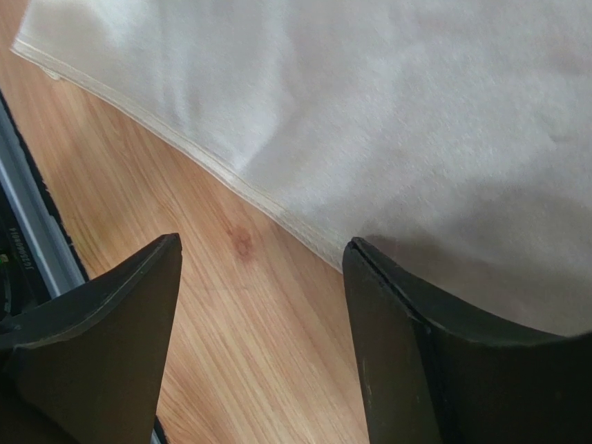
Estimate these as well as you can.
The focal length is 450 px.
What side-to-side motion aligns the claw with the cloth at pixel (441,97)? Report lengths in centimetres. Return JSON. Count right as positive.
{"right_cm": 5.4}
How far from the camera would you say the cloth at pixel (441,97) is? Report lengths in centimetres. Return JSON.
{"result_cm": 13.1}
